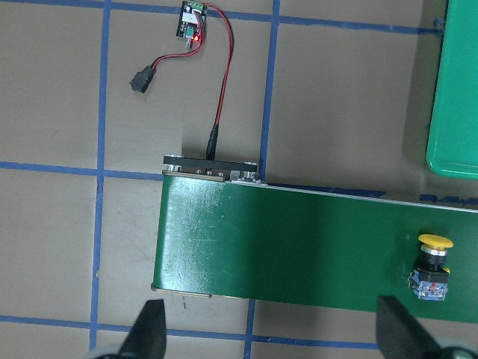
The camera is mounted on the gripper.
Ignoring sideways offset, the yellow-capped button at (x=435, y=242) is ahead of the fingertips along the tool axis by 0.27 meters.
To reach the yellow-capped button at (x=435, y=242), the hand has to go right.
